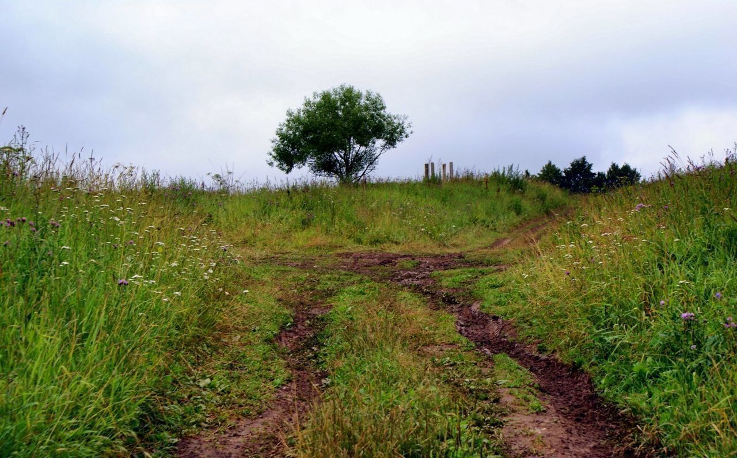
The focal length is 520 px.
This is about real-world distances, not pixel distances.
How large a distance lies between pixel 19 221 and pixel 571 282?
597 centimetres

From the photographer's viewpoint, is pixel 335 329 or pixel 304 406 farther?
pixel 335 329

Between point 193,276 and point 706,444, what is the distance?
5395 millimetres

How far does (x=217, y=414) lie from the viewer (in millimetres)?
4211

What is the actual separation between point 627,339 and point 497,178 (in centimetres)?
1986

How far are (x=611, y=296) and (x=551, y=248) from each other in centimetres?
339

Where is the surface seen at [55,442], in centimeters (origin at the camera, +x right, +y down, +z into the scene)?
(-183, 125, 301)

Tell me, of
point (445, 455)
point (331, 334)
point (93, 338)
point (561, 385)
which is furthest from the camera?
point (331, 334)

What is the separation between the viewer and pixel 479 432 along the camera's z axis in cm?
365

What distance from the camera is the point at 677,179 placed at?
8016 mm

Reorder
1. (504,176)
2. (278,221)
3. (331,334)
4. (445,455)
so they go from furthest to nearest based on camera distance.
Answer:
(504,176)
(278,221)
(331,334)
(445,455)

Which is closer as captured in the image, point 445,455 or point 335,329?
point 445,455

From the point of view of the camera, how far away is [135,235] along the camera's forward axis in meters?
6.41

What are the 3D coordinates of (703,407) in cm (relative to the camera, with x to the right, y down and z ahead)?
(236, 126, 363)

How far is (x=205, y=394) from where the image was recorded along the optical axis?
4457 millimetres

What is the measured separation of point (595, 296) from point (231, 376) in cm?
396

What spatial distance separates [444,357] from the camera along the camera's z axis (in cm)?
530

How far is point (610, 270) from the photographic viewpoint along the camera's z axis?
5.98m

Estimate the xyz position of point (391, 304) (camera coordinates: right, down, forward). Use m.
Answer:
(0.34, 1.09, 7.46)

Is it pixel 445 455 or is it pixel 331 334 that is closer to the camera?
pixel 445 455

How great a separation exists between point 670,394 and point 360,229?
11.9 metres

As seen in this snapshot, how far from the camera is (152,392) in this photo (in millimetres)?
4090

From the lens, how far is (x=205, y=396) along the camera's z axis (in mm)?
4434
